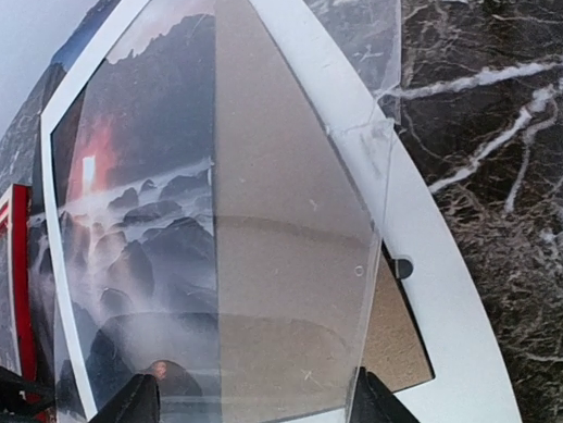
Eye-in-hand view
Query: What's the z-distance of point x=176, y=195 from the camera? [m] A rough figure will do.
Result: 0.21 meters
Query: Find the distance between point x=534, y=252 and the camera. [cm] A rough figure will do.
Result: 11 centimeters
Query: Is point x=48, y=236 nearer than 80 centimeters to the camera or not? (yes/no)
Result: yes
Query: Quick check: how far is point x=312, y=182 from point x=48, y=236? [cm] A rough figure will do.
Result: 30 centimeters
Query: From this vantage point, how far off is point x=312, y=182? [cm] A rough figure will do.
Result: 16 centimeters
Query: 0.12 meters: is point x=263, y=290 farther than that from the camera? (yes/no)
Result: yes
